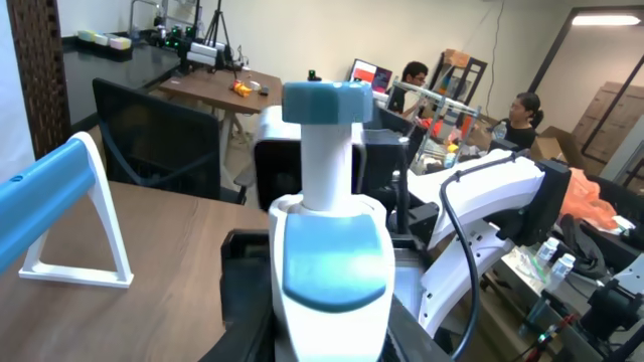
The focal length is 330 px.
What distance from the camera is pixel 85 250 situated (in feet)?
2.129

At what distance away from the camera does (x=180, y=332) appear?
55.2cm

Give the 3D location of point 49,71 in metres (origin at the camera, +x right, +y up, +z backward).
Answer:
(-0.728, 0.303, -0.887)

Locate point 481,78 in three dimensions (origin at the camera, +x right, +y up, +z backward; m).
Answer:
(2.295, 1.428, -4.474)

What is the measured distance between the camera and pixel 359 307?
6.7 cm

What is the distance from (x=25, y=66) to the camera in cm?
78.5

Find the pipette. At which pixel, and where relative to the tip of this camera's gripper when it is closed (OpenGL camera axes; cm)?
(327, 251), offset (0.3, 2.0, 2.3)

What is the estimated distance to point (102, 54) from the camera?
2.019m

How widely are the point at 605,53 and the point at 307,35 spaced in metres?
3.564

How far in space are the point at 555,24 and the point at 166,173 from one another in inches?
208.89

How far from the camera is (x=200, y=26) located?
12.548 feet

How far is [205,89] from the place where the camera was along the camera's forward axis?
207.6cm

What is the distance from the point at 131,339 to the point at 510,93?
5414 millimetres

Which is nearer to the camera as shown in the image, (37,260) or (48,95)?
(37,260)

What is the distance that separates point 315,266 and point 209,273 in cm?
68.7

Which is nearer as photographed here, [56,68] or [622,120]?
[56,68]

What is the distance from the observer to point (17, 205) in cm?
34.4

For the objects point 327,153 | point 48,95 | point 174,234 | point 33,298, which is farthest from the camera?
point 48,95
